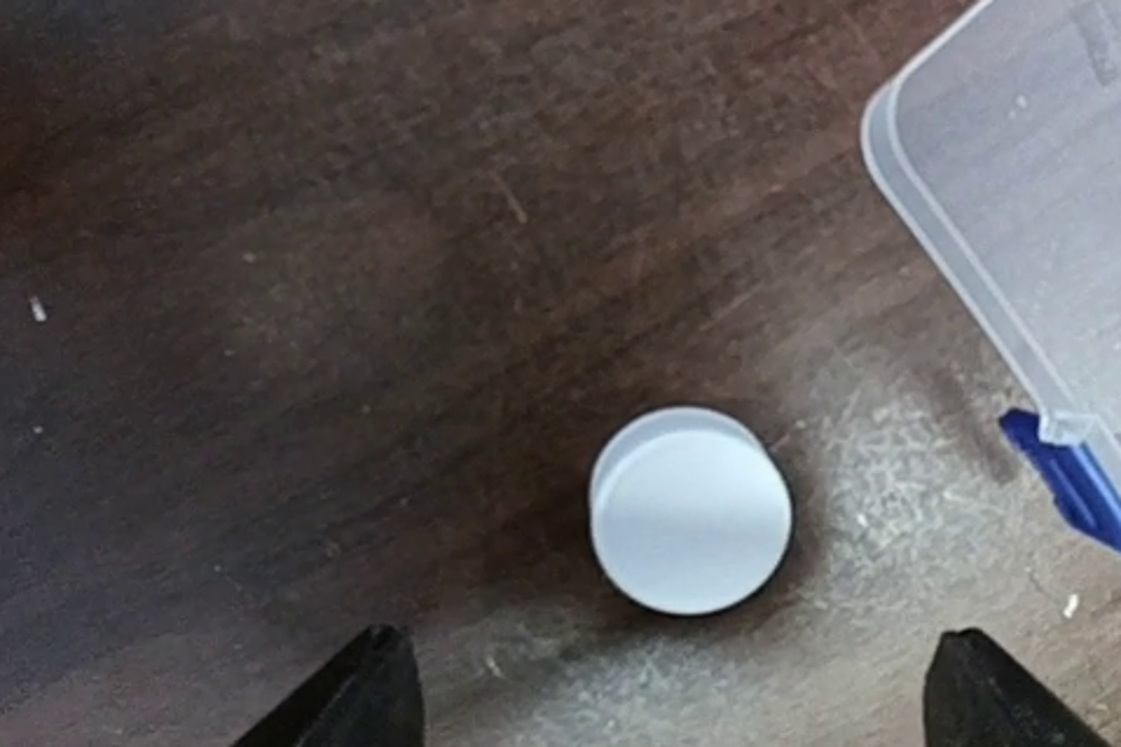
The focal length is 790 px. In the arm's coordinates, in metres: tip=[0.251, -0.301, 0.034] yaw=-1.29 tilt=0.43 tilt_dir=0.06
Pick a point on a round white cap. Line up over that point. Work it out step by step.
Round white cap: at (689, 502)
Where the gripper would land: (666, 631)
Offset right in the picture ~ 0.003 m
Offset up in the picture ~ 0.020 m
Picture right, in the arm's axes = (cos(yaw), sin(yaw)) = (cos(-1.29), sin(-1.29)) = (0.277, -0.961)
Picture up, in the arm's axes = (-sin(yaw), cos(yaw)) = (0.961, 0.277)
Move = offset right * picture right + offset up * picture up = 0.003 * (0.277, -0.961) + 0.020 * (0.961, 0.277) = (0.020, 0.003) m
Goal = tip + move = (0.251, -0.301) + (0.020, 0.003) = (0.271, -0.298) m
Distance to move = sqrt(0.020**2 + 0.003**2) = 0.02022 m
Lined up before moving (within 0.02 m)? 0.02022 >= 0.02, so no
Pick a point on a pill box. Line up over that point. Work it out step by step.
Pill box: at (1096, 153)
Where the gripper would land: (666, 631)
Offset right in the picture ~ 0.076 m
Offset up in the picture ~ 0.073 m
Picture right, in the arm's axes = (cos(yaw), sin(yaw)) = (cos(-1.29), sin(-1.29)) = (0.277, -0.961)
Picture up, in the arm's axes = (-sin(yaw), cos(yaw)) = (0.961, 0.277)
Move = offset right * picture right + offset up * picture up = 0.076 * (0.277, -0.961) + 0.073 * (0.961, 0.277) = (0.091, -0.053) m
Goal = tip + move = (0.251, -0.301) + (0.091, -0.053) = (0.342, -0.354) m
Distance to move = sqrt(0.091**2 + (-0.053)**2) = 0.105 m
Lined up before moving (within 0.02 m)? 0.105 >= 0.02, so no
